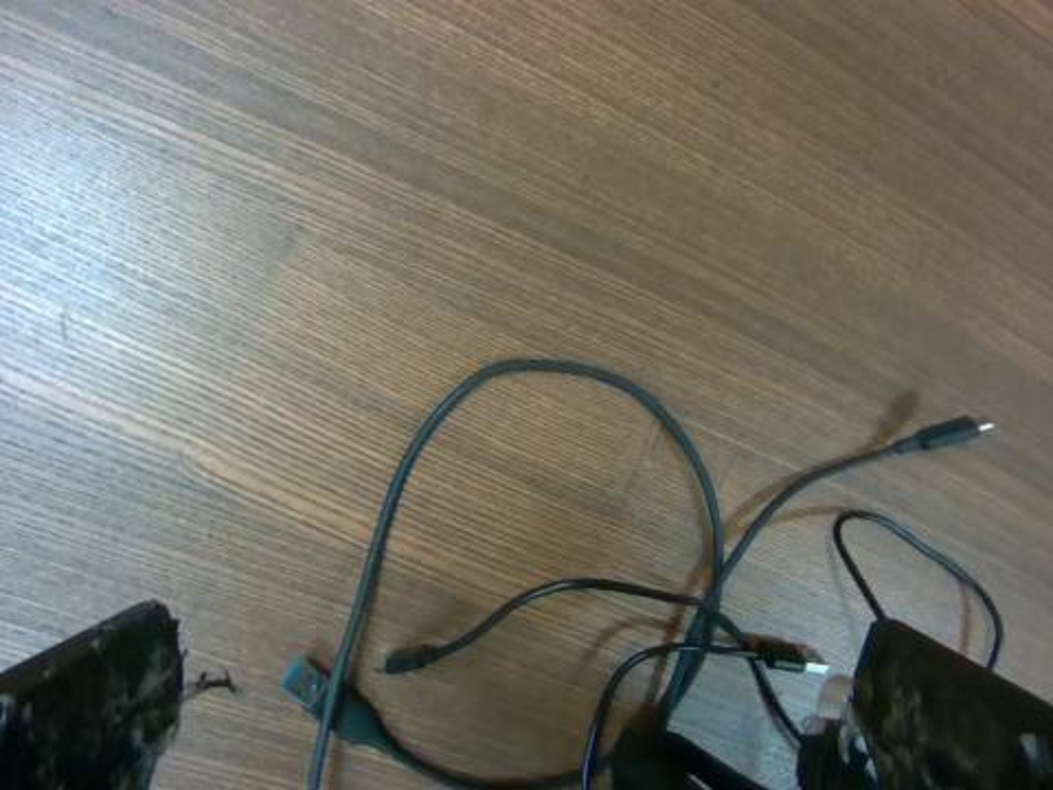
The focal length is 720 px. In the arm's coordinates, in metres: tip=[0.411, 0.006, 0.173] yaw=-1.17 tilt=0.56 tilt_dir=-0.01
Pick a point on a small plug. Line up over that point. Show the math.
Small plug: at (961, 429)
Spot straight below the gripper: (408, 508)
Gap right in the image ~ 0.262 m
Gap up in the image ~ 0.034 m
Image right, in the arm's axes = (cos(yaw), sin(yaw)) = (cos(-1.17), sin(-1.17)) = (0.390, -0.921)
Image up, in the arm's axes = (-sin(yaw), cos(yaw)) = (0.921, 0.390)
Move = gap right * image right + gap up * image up = 0.262 * (0.390, -0.921) + 0.034 * (0.921, 0.390) = (0.133, -0.228) m
New position = tip + move = (0.411, 0.006) + (0.133, -0.228) = (0.544, -0.222) m
Length of the move = sqrt(0.133**2 + (-0.228)**2) = 0.264 m
Lined up already (within 0.02 m)? 0.264 >= 0.02, so no
